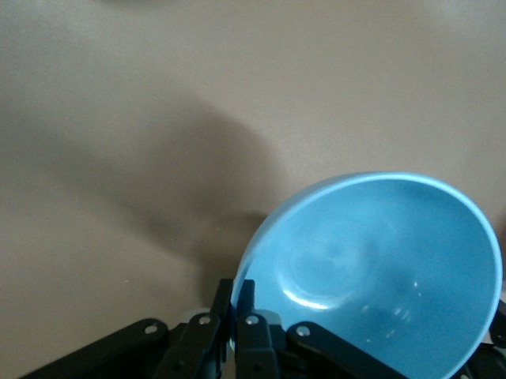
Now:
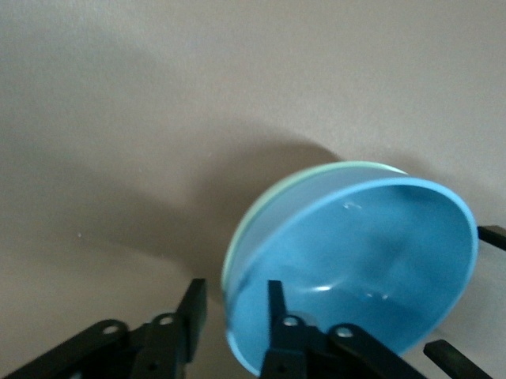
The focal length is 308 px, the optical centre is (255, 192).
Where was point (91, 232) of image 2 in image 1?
[134, 279]
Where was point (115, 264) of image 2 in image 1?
[149, 300]
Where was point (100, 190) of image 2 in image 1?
[144, 252]
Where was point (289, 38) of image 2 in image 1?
[271, 160]
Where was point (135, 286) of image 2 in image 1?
[161, 314]
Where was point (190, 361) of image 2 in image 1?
on the gripper
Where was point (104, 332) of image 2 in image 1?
on the gripper
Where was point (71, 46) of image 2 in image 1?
[135, 164]
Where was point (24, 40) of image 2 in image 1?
[106, 162]
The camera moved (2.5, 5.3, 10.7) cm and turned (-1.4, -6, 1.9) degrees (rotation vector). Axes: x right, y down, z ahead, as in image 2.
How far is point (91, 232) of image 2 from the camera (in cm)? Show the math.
In image 1: (134, 279)
Lens distortion: small
With the camera's turn undone = (134, 279) rotated by (1.4, 6, -1.9) degrees = (173, 271)
Disparity in x = 173 - 91 = 82 px
Pixels from centre = 173 - 255 = -82 px
Depth = (focal length × move right - pixels from centre × move ahead) / disparity = (308 × 2.5 - (-82) × 10.7) / 82 = (770 - (-877.4)) / 82 = 1647.4 / 82 = 20.1 cm
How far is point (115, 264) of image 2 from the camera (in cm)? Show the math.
In image 1: (149, 300)
Lens distortion: small
With the camera's turn undone = (149, 300) rotated by (1.4, 6, -1.9) degrees = (188, 291)
Disparity in x = 188 - 115 = 73 px
Pixels from centre = 188 - 255 = -67 px
Depth = (focal length × move right - pixels from centre × move ahead) / disparity = (308 × 2.5 - (-67) × 10.7) / 73 = (770 - (-716.9)) / 73 = 1486.9 / 73 = 20.4 cm
